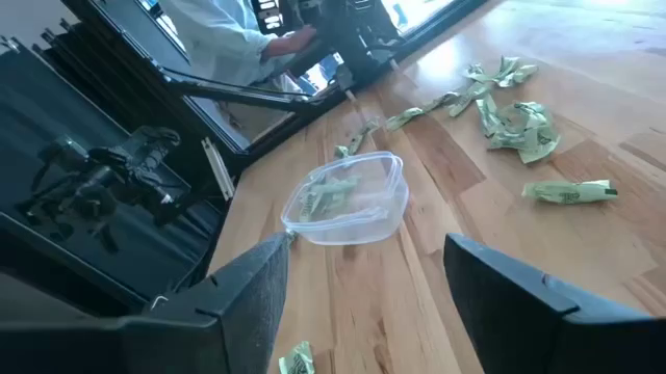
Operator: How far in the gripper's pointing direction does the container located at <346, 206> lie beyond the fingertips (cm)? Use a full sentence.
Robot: The along-axis distance from the fingertips to the container located at <346, 206> works out to 26.2 centimeters.
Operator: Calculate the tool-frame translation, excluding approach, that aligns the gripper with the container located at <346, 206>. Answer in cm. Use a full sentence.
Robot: To center the container located at <346, 206> on the tool axis, the gripper moves 0.3 centimeters left and 10.2 centimeters down.
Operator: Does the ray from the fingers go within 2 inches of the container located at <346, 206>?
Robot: No.
